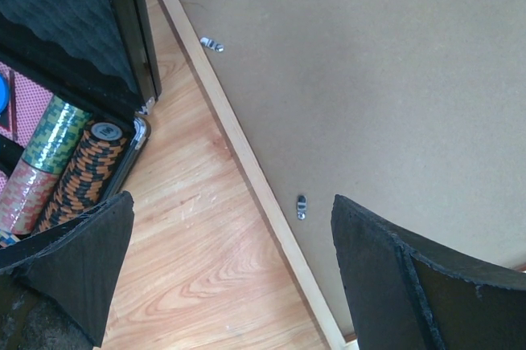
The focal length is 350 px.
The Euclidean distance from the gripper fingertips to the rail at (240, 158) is 19.0 centimeters.
